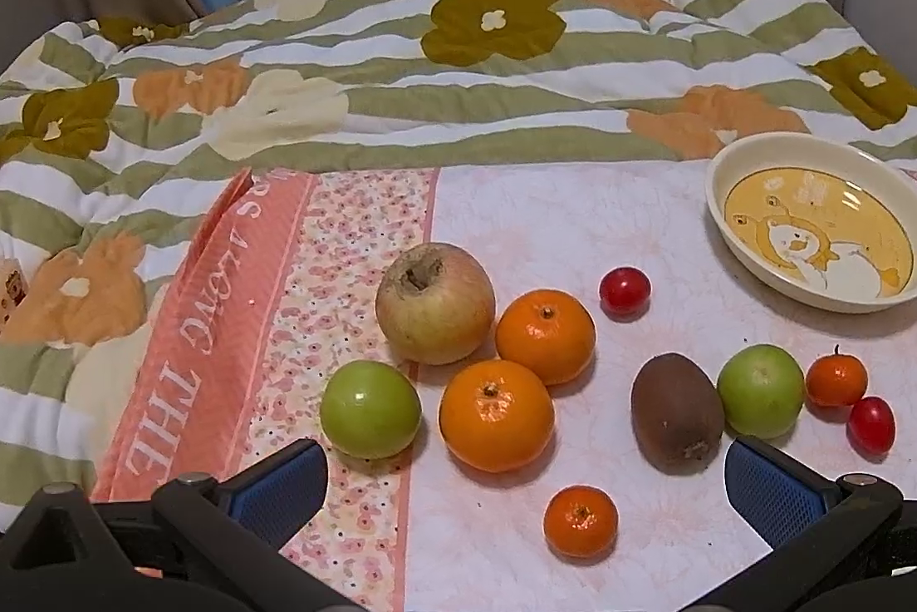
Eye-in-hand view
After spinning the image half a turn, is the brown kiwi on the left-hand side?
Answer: Yes
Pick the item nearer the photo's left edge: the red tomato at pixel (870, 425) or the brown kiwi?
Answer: The brown kiwi
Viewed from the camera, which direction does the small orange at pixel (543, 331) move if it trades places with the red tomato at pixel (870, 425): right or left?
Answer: Right
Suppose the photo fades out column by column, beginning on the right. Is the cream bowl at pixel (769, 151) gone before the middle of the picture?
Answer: Yes
